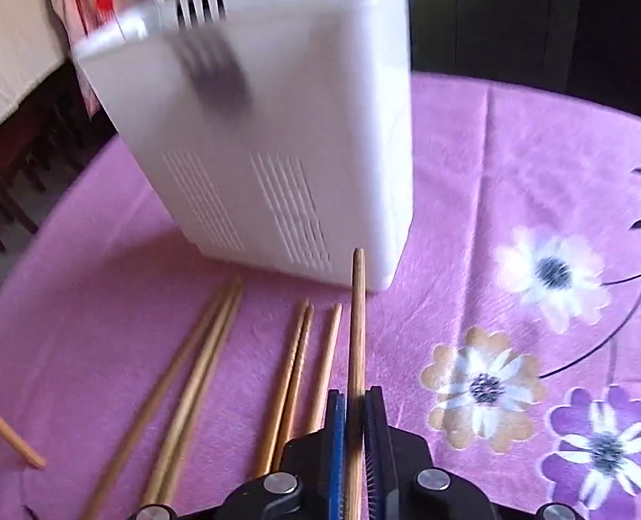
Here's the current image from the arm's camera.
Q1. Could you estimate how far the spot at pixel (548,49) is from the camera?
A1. 137.0cm

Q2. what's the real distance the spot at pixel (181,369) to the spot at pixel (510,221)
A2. 21.3cm

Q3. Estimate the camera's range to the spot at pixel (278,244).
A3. 21.4cm

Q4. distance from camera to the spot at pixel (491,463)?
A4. 15.0cm

